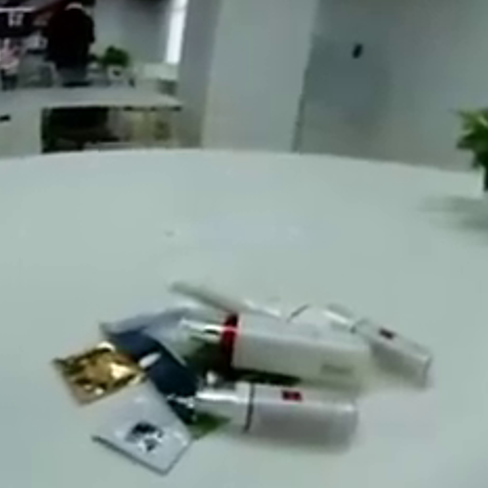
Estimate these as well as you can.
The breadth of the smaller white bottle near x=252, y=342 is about 4.2cm.
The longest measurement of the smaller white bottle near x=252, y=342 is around 16.2cm.
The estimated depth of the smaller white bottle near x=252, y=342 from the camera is 36.4cm.
